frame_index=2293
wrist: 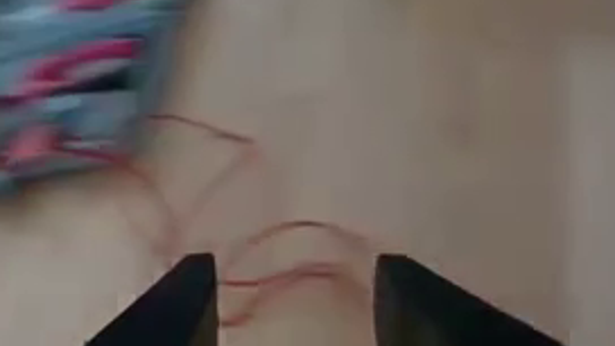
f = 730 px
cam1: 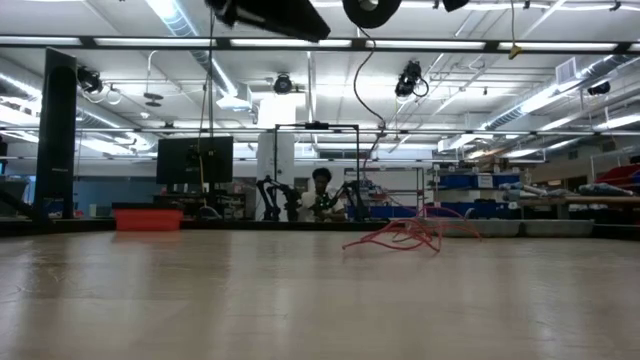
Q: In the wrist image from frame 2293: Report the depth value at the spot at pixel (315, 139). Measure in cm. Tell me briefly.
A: I'd say 40.3 cm.
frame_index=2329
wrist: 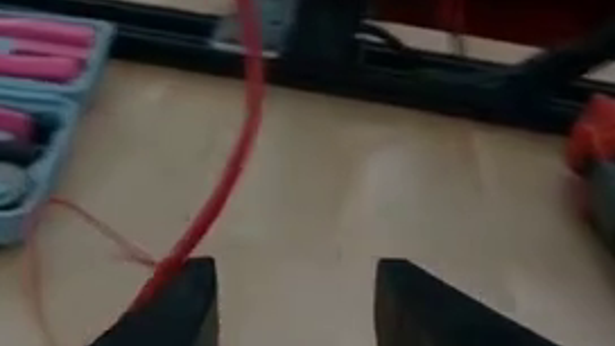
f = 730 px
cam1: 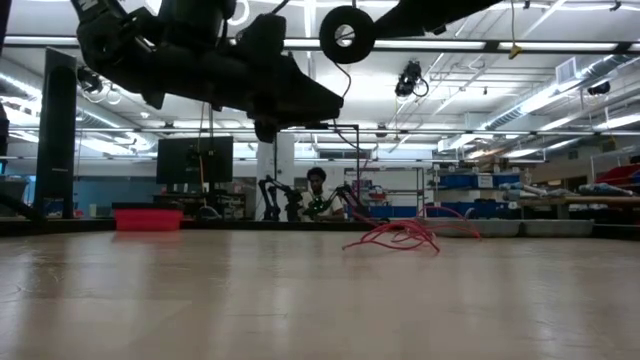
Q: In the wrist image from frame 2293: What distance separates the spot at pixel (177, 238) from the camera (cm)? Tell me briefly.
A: The camera is 39.0 cm from the spot at pixel (177, 238).
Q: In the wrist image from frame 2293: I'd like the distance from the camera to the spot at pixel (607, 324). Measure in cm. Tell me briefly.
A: That's 28.7 cm.
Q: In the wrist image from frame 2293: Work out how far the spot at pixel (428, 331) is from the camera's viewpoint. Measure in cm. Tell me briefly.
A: Maybe 8.5 cm.
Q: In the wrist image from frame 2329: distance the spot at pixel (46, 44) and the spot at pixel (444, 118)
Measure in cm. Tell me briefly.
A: 29.0 cm or so.
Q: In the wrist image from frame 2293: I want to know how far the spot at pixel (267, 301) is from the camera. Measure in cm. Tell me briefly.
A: Around 34.4 cm.
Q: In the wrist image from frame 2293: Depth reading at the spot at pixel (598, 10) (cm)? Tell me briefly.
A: 39.4 cm, roughly.
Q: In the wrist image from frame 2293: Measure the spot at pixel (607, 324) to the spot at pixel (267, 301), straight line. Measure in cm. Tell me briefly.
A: Roughly 14.3 cm in a straight line.
